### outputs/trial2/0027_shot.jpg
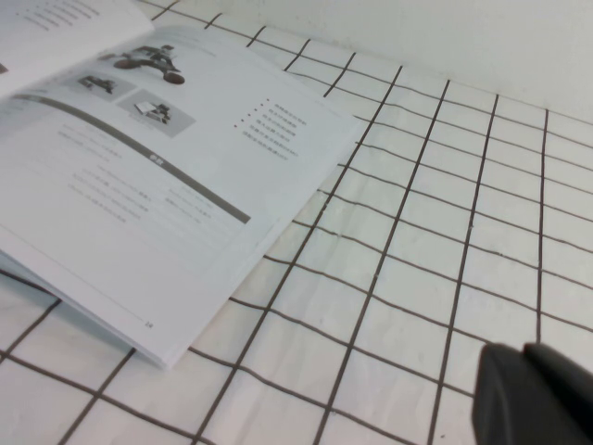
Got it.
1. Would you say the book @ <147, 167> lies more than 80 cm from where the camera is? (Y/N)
N.
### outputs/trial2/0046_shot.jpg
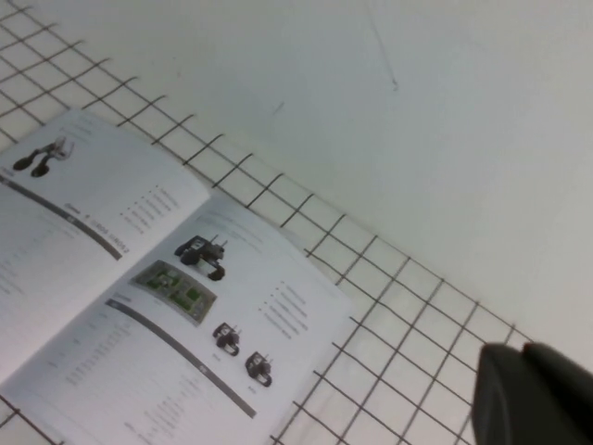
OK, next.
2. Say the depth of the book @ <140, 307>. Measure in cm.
53.1
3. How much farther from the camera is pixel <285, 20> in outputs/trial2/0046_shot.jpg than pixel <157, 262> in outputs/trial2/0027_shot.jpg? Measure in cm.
24.3
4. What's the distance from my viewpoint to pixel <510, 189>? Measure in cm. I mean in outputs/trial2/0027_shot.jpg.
43.3
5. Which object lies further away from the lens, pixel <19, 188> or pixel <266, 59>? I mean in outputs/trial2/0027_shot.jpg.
pixel <266, 59>
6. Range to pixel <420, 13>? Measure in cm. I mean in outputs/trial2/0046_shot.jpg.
46.0
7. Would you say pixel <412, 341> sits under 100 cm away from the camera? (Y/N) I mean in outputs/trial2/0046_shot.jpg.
Y.
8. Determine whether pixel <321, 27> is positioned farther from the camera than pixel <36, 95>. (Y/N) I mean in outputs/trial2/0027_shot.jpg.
Y.
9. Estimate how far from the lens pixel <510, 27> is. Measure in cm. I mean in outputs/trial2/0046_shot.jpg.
42.4
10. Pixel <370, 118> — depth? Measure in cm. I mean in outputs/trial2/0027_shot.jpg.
47.9
